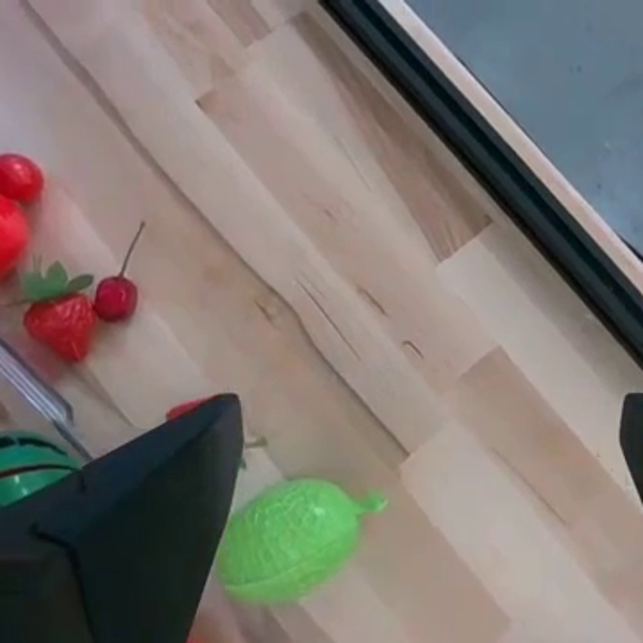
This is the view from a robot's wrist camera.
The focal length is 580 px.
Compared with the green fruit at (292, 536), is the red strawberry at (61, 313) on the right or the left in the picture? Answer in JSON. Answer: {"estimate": "left"}
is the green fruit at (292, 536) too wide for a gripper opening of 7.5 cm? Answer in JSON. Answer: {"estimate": false}
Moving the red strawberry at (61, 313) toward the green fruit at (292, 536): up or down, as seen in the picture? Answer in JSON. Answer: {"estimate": "down"}
